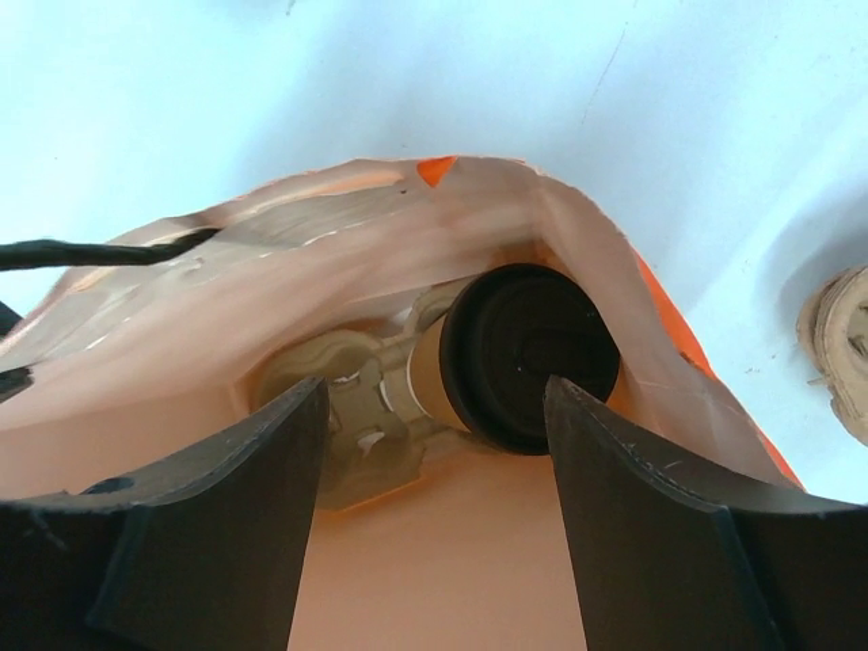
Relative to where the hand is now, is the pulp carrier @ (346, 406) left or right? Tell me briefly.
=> Confirmed: left.
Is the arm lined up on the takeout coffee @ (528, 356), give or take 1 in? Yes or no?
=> No
